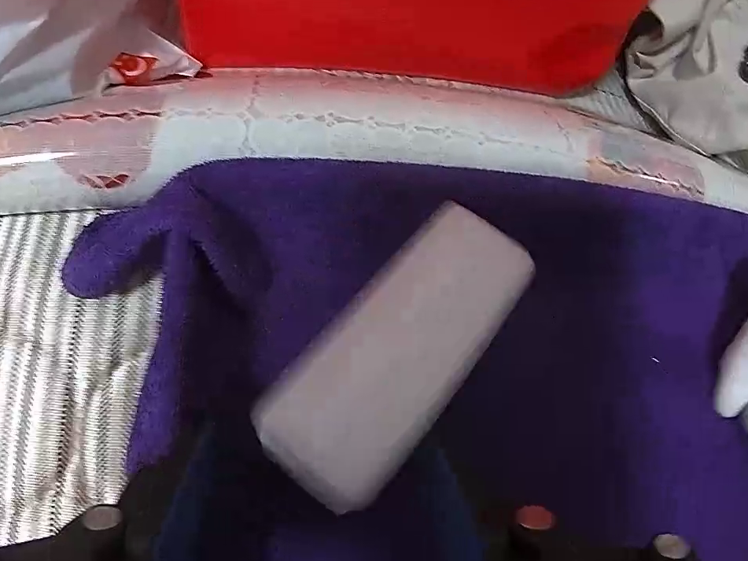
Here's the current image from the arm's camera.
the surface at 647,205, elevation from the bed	1.5 inches
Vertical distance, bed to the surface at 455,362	2.2 inches
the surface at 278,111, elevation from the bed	1.5 inches
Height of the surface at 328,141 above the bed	1.5 inches
